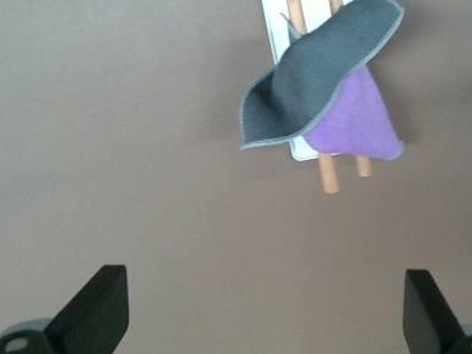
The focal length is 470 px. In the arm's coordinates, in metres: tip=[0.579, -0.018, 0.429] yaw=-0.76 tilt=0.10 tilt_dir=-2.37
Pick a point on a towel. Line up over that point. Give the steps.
Towel: pixel (324, 83)
Going straight down, the gripper lands at: (288, 121)
Gap right in the image ≈ 0.036 m
Gap up in the image ≈ 0.039 m
Image right, in the arm's axes = (cos(yaw), sin(yaw)) = (cos(-0.76), sin(-0.76)) = (0.725, -0.689)
Image up, in the arm's axes = (-sin(yaw), cos(yaw)) = (0.689, 0.725)
Move = gap right · image right + gap up · image up = 0.036 · (0.725, -0.689) + 0.039 · (0.689, 0.725) = (0.053, 0.003) m
Target = tip + move = (0.579, -0.018) + (0.053, 0.003) = (0.632, -0.015) m
Length of the move = √(0.053² + 0.003²) = 0.053 m
Lined up already (within 0.02 m)? 0.053 ≥ 0.02, so no
